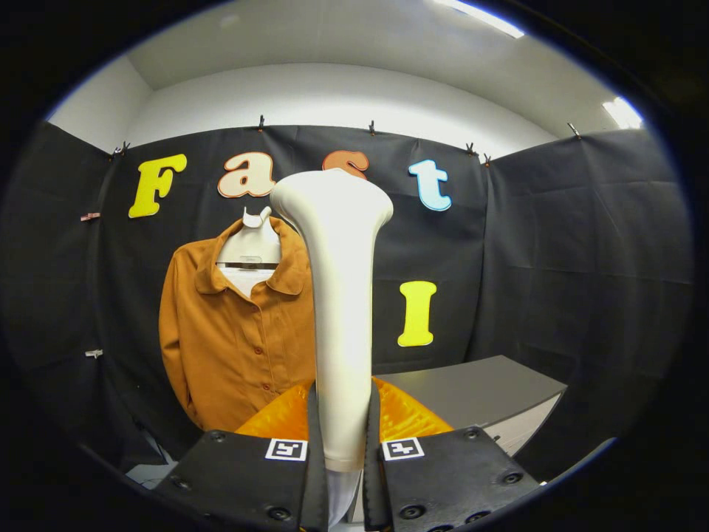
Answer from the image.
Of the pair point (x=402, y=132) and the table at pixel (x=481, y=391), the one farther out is point (x=402, y=132).
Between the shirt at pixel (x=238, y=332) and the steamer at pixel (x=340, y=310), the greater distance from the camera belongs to the shirt.
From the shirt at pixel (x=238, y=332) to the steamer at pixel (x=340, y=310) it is 0.403 m.
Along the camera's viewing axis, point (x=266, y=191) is 0.836 m out.
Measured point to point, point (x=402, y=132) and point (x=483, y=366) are 1.165 m apart.
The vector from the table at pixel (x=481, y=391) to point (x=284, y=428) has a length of 0.565 m.
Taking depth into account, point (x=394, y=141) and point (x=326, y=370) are 1.133 m apart.
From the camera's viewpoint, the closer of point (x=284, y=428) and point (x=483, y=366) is point (x=284, y=428).
